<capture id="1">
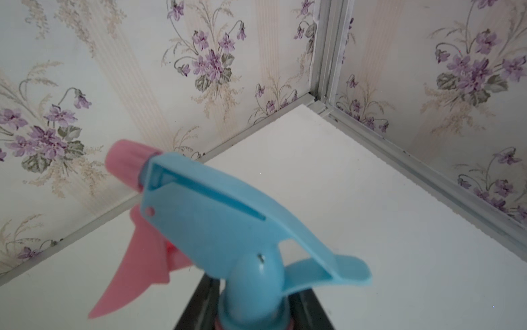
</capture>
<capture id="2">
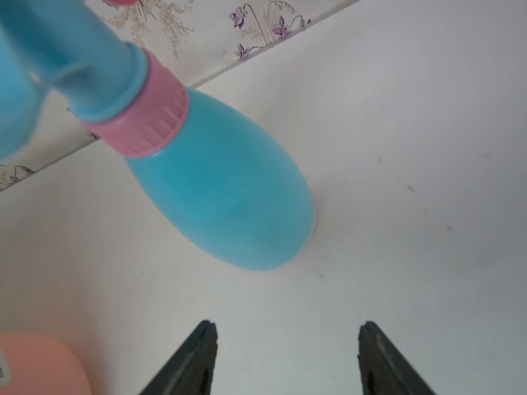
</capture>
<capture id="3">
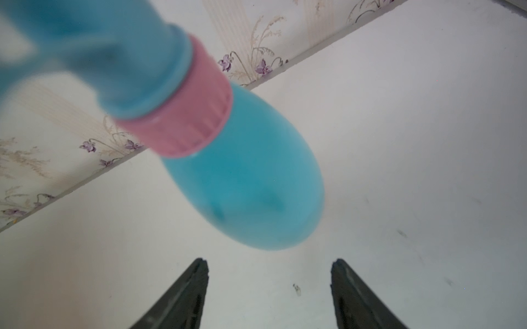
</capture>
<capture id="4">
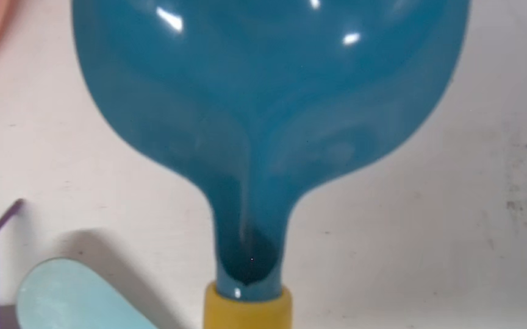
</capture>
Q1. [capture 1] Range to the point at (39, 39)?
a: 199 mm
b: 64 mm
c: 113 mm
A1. a

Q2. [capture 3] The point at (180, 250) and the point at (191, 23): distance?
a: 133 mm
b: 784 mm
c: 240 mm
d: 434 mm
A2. c

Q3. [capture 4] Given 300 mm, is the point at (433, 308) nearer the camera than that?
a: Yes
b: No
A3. a

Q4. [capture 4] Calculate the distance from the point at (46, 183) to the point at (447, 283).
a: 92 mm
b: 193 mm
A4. b

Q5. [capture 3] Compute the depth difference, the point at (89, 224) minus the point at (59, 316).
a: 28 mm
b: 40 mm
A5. b

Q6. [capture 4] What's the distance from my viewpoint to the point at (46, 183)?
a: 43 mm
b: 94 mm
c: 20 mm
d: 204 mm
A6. d

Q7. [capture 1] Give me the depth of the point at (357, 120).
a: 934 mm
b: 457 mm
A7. b

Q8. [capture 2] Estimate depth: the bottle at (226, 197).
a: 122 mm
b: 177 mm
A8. a

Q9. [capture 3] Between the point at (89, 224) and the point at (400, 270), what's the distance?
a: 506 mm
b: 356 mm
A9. b

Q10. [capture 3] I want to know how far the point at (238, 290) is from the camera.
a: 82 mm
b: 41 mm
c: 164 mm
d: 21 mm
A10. c

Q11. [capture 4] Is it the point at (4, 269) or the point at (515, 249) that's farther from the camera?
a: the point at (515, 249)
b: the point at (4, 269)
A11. b

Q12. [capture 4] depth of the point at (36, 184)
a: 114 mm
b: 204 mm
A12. b

